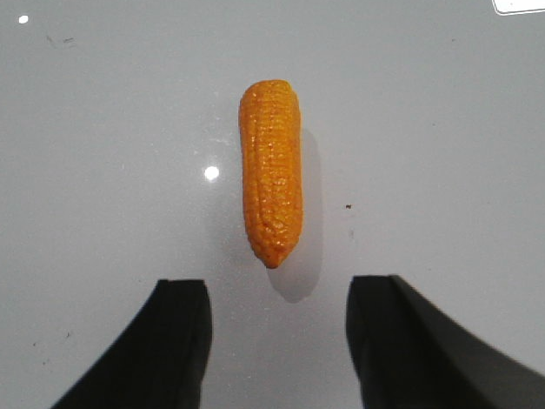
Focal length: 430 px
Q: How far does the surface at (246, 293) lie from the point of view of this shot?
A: 28.5 centimetres.
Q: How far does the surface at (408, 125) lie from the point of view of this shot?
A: 32.5 centimetres.
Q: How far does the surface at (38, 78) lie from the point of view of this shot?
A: 39.2 centimetres.
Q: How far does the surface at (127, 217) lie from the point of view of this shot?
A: 31.9 centimetres.
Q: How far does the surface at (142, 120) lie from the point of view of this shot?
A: 35.7 centimetres.
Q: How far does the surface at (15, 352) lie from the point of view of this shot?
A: 28.5 centimetres.
